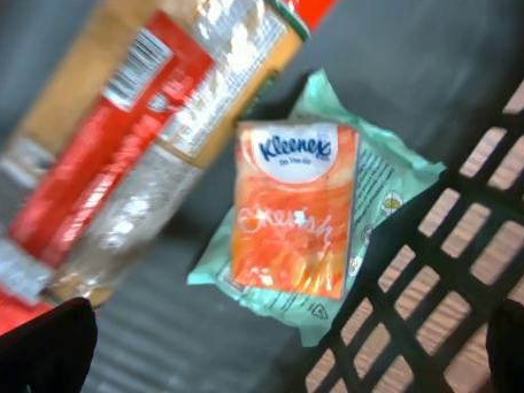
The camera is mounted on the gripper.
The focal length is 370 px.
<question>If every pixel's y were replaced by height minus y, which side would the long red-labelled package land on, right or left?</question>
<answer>left</answer>
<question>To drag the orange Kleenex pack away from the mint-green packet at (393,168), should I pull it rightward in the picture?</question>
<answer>no</answer>
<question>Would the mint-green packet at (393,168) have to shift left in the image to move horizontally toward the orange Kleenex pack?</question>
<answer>yes</answer>
